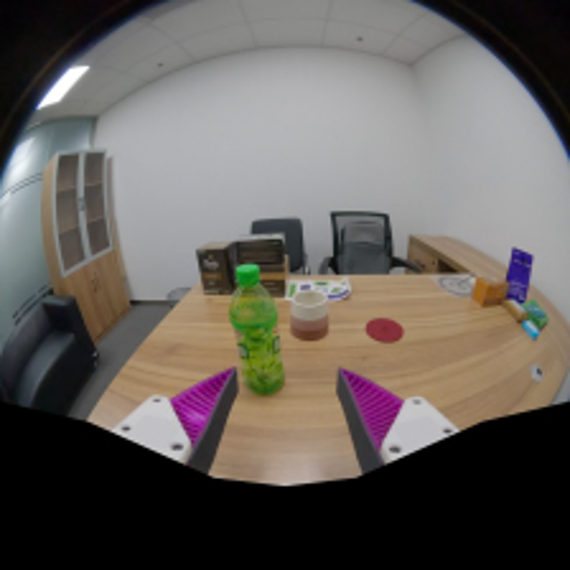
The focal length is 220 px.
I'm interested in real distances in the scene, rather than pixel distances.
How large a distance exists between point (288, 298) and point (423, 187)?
1.777 metres

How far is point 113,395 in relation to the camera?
27.7 cm

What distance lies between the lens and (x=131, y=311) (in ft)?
6.895

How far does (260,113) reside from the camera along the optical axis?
4.645ft

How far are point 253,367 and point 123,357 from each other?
1.771m

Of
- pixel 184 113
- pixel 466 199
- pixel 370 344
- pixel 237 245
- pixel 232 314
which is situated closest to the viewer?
pixel 232 314

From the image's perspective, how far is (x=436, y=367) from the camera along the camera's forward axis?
321 millimetres

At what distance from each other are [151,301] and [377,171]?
2.621 metres

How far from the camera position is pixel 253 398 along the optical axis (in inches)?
12.39

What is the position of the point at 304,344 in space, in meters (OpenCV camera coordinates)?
(0.035, 0.122, 0.434)

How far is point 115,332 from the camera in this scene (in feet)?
5.632

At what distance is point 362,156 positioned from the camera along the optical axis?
1.520 meters

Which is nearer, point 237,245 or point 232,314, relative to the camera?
point 232,314

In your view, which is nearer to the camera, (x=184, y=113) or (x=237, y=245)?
(x=237, y=245)

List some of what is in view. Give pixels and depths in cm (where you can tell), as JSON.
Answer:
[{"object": "long wooden conference table", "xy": [306, 382], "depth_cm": 34.1}, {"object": "purple box", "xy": [517, 273]}, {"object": "dark chair", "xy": [44, 357]}, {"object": "long ceiling light", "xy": [64, 85]}, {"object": "wooden shelf cabinet", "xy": [85, 230]}]

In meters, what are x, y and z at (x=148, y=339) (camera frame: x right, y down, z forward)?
(-0.336, 0.137, 0.455)

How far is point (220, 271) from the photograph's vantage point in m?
0.631

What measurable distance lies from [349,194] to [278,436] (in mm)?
1772
